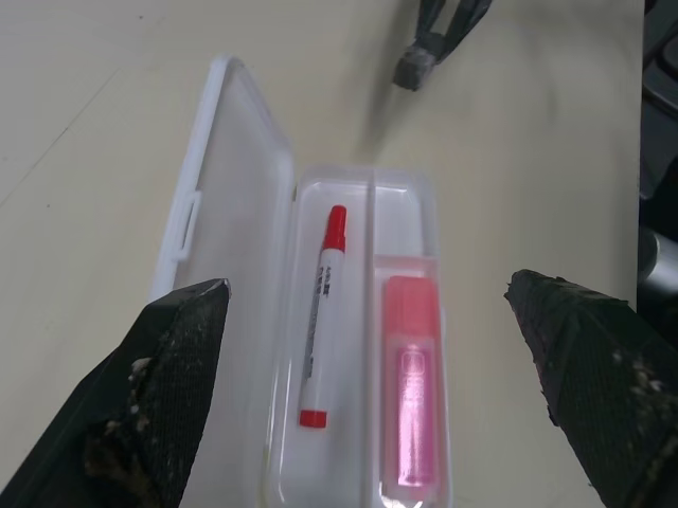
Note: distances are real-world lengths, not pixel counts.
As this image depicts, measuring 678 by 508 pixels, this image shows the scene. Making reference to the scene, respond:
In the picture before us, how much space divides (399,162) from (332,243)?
0.08 meters

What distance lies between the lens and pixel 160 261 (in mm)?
136

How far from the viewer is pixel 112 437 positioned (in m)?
0.06

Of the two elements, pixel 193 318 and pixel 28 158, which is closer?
pixel 193 318

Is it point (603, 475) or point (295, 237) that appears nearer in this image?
point (603, 475)

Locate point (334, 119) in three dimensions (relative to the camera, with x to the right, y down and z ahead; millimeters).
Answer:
(-3, -96, 294)

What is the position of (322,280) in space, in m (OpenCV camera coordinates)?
(-0.009, 0.014, 0.236)

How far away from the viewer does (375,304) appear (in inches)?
9.26

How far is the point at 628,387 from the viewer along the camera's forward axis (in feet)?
0.21

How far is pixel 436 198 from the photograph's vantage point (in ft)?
0.88

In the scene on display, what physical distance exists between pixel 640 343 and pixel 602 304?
0.034 feet

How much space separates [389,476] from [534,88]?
29.1cm

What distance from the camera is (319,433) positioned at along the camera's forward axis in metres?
0.21

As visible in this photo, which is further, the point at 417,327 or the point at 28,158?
the point at 28,158

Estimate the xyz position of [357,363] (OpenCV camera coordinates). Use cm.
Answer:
(1.0, 5.8, 22.3)

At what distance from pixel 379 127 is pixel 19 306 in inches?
9.70

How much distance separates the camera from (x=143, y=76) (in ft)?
1.02

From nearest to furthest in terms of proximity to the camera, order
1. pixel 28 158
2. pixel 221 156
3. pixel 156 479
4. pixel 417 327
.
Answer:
pixel 156 479, pixel 221 156, pixel 417 327, pixel 28 158

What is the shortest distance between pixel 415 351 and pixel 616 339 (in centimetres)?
15.2

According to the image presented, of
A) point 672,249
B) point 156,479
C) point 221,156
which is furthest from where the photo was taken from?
point 672,249

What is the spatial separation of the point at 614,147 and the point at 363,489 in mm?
285

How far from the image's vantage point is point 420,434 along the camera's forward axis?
0.651 ft

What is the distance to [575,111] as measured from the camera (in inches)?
12.18
